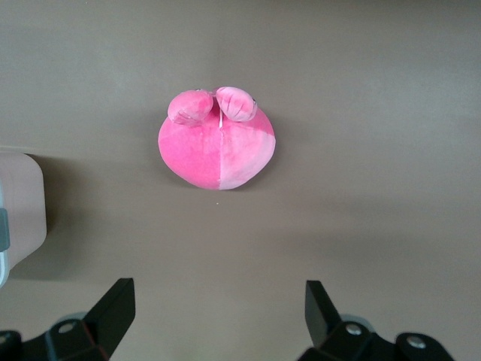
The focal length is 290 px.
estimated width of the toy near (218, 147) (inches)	7.2
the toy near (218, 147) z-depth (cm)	40.9
